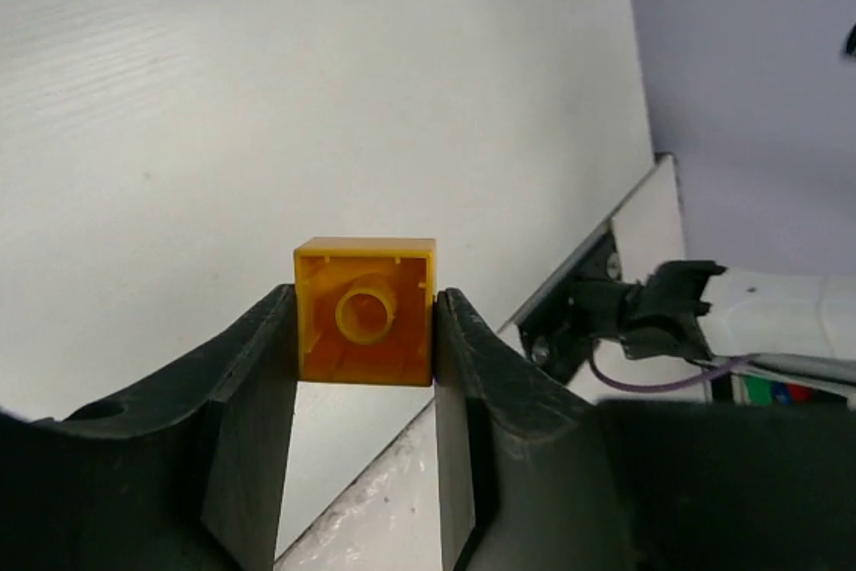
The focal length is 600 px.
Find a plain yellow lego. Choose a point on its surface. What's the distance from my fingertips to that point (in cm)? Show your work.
Where the fingertips would meet: pixel (361, 300), depth ≈ 14.9 cm
Plain yellow lego: pixel (365, 290), depth ≈ 13.0 cm
Forward = object depth - fingertip depth = 13.0 - 14.9 = -1.9 cm
Right of the fingertips ≈ 0.1 cm
Down from the fingertips ≈ -0.4 cm
Distance = √(forward² + right² + down²) = √((-1.9)² + 0.1² + (-0.4)²) = 1.9 cm
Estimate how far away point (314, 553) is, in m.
0.409
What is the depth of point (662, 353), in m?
0.529
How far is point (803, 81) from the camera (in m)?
0.642
